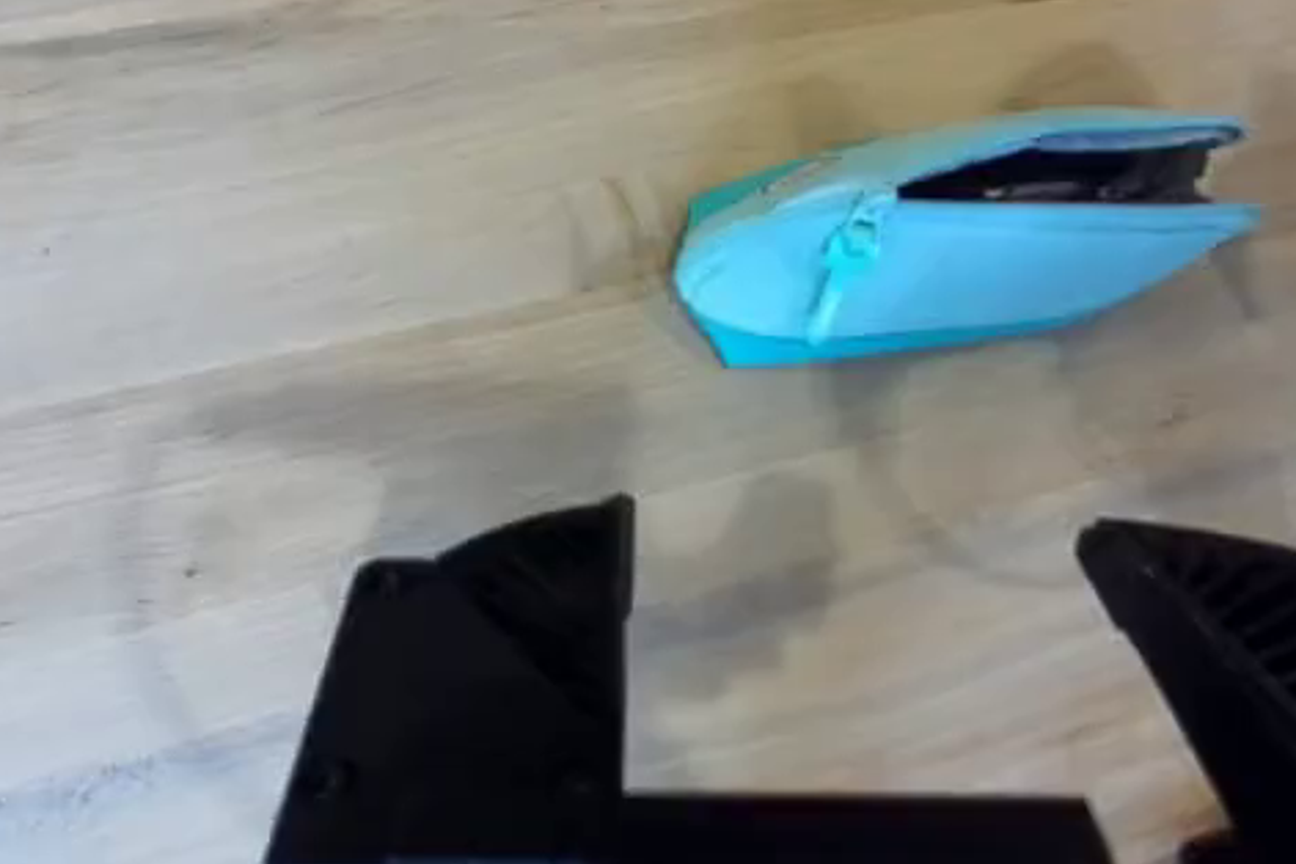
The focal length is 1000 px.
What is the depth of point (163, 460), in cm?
39.1
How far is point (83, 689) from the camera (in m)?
0.383
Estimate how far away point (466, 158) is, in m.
0.417
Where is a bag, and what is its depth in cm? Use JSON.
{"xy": [958, 232], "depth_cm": 35.8}
